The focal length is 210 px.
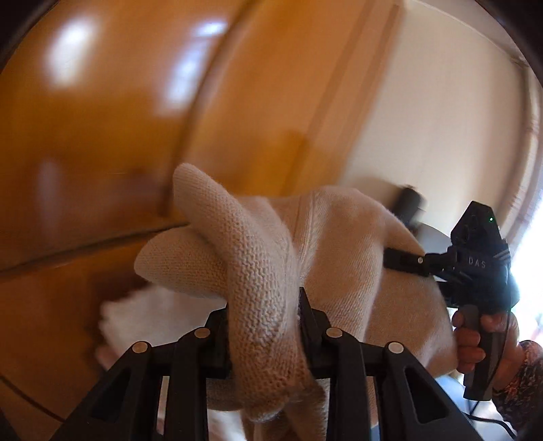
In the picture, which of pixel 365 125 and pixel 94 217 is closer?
pixel 94 217

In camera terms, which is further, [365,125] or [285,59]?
[365,125]

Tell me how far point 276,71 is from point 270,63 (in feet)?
0.068

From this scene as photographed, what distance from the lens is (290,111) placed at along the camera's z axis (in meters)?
0.365

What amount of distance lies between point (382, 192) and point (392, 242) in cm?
107.5

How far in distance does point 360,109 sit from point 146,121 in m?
0.987

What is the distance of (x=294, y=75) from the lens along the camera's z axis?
0.301 meters

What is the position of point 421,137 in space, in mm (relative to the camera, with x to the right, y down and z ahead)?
(901, -581, 865)

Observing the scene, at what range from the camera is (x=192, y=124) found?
0.216 metres

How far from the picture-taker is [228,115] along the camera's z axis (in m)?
0.249

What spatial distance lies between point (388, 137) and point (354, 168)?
297 mm

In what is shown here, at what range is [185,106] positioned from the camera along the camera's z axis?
0.628ft

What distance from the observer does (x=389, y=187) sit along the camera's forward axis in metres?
1.044

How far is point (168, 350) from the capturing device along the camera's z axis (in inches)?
2.90

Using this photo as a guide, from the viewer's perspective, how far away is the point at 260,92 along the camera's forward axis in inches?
10.58

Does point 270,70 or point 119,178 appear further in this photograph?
point 270,70

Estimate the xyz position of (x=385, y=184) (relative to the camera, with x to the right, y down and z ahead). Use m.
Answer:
(0.687, -0.310, 1.051)
